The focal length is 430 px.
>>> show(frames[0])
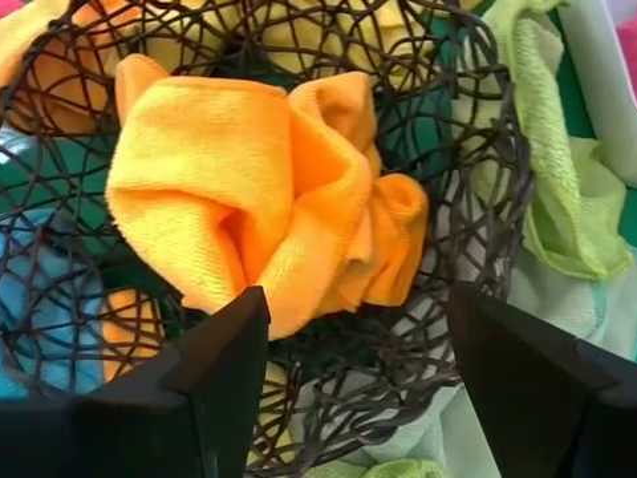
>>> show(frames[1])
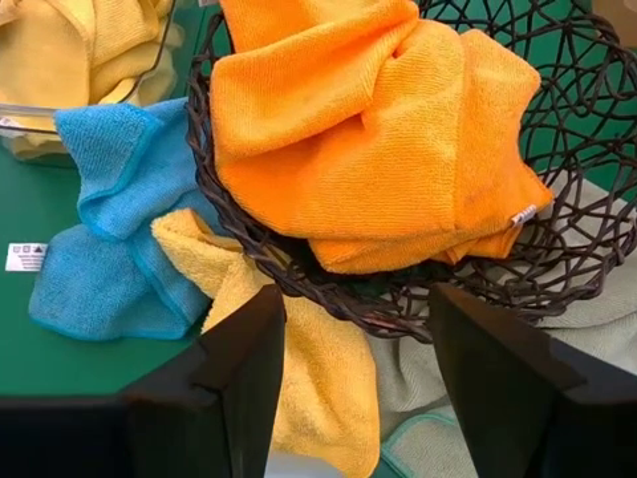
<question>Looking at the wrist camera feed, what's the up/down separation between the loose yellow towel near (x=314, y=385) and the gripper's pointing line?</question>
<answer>Down 139 mm</answer>
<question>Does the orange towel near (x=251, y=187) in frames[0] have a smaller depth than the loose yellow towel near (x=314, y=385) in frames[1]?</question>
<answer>Yep</answer>
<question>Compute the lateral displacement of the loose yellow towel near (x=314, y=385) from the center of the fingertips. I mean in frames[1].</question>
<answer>Left 11 mm</answer>
